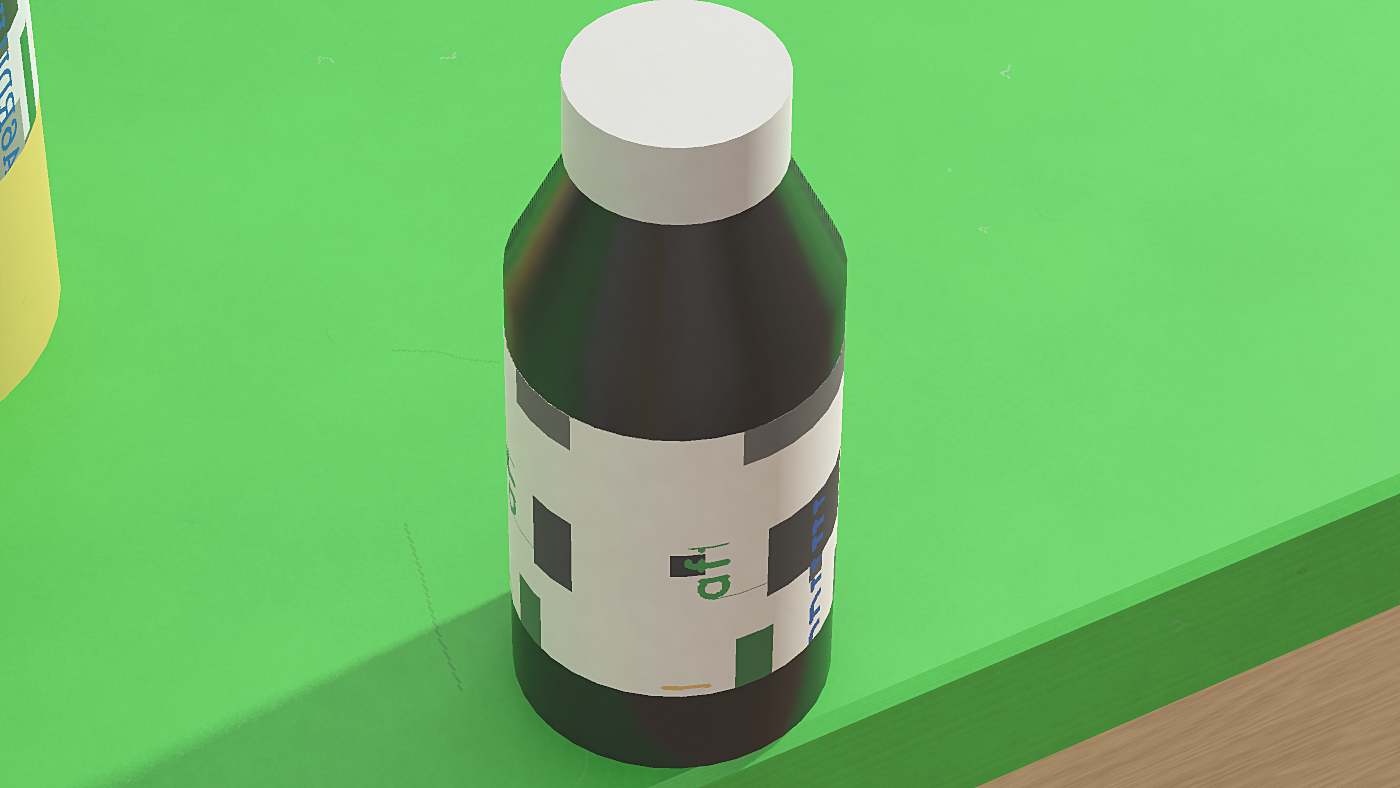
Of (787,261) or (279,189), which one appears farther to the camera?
(279,189)

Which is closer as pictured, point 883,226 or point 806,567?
point 806,567

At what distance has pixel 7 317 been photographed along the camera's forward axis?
0.71 meters

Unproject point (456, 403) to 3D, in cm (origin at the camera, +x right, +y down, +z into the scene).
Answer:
(-3.7, 0.1, 71.8)

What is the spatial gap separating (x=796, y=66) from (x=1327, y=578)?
13.1cm

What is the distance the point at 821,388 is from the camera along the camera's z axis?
628mm

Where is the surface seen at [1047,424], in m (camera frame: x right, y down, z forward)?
(0.053, 0.005, 0.716)

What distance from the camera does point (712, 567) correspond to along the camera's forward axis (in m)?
0.64

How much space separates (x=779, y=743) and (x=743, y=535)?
0.153ft

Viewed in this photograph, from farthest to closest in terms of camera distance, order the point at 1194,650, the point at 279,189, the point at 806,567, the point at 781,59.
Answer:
the point at 279,189 → the point at 1194,650 → the point at 806,567 → the point at 781,59

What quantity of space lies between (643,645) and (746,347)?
0.06m

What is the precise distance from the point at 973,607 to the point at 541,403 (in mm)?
92

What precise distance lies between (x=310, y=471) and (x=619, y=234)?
0.376 ft

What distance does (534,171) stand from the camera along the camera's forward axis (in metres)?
0.76

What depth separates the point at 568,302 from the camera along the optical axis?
615 mm

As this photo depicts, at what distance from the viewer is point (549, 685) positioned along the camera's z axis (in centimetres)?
66.4

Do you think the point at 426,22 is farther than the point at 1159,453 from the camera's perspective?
Yes

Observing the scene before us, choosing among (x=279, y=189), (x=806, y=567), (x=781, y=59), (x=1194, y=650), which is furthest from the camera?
(x=279, y=189)

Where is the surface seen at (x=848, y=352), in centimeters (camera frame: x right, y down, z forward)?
(2.3, -0.6, 72.7)

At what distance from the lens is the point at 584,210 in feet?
2.00

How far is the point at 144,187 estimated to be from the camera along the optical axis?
2.472 feet

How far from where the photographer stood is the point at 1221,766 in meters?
1.92

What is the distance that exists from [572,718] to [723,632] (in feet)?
0.10
